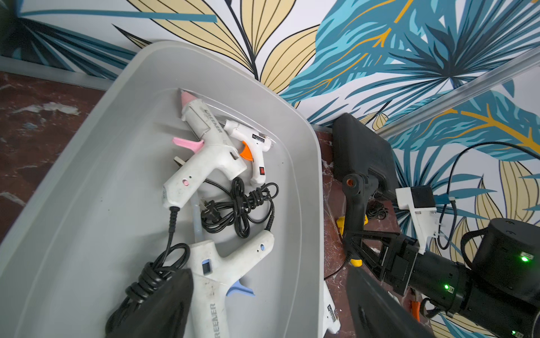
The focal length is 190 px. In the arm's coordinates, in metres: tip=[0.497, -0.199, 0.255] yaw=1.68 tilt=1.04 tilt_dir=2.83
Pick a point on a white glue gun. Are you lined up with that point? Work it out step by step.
White glue gun: pixel (216, 153)
Spot straight below the gripper: (178, 267)
Error right in the picture ≈ 0.020 m
Error up in the picture ≈ 0.157 m
Picture right, in the arm's axes = (cos(yaw), sin(yaw)) = (cos(1.68), sin(1.68)) = (-0.109, 0.994)
Picture up, in the arm's axes = (-sin(yaw), cos(yaw)) = (-0.994, -0.109)
Move = error right × picture right + error up × picture up = 0.020 × (-0.109, 0.994) + 0.157 × (-0.994, -0.109) = (-0.158, 0.003) m
Target = tip + move = (0.497, -0.199) + (-0.158, 0.003) = (0.339, -0.196) m
Length of the move = √((-0.158)² + 0.003²) = 0.158 m
Lined up (within 0.02 m)? 0.158 ≥ 0.02, so no
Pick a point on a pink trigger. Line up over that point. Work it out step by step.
Pink trigger: pixel (195, 146)
Spot straight below the gripper: (178, 267)
Error right in the picture ≈ -0.011 m (measured parallel to the ground, though from here the point appears right of the landing spot)
Error up in the picture ≈ 0.162 m
Picture right, in the arm's axes = (cos(yaw), sin(yaw)) = (cos(1.68), sin(1.68)) = (-0.109, 0.994)
Picture up, in the arm's axes = (-sin(yaw), cos(yaw)) = (-0.994, -0.109)
Move = error right × picture right + error up × picture up = -0.011 × (-0.109, 0.994) + 0.162 × (-0.994, -0.109) = (-0.160, -0.029) m
Target = tip + move = (0.497, -0.199) + (-0.160, -0.029) = (0.337, -0.228) m
Length of the move = √((-0.160)² + (-0.029)²) = 0.163 m
Lined up to begin with (within 0.02 m)? 0.163 ≥ 0.02, so no
